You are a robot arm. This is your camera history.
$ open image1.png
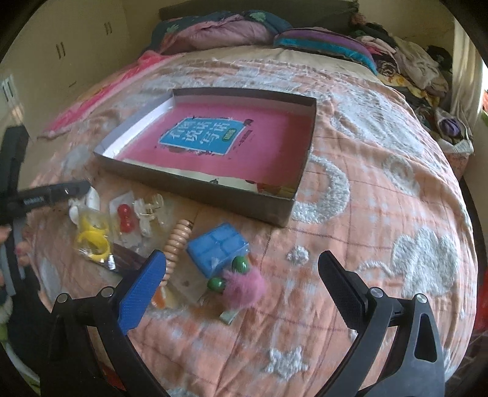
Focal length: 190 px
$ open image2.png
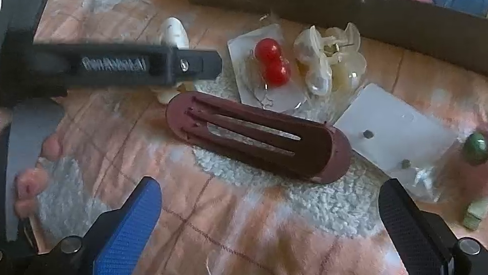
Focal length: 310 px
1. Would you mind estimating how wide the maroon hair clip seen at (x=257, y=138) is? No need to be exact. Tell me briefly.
3 centimetres or so.
